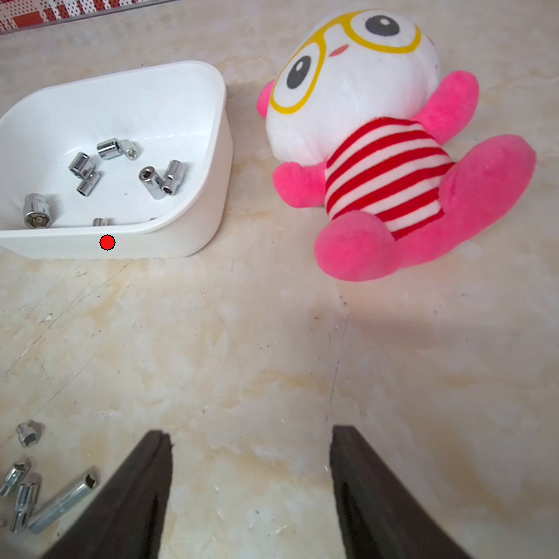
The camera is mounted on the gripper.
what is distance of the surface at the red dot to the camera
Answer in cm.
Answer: 24.3
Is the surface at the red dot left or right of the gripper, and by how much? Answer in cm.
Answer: 10.9 to the left
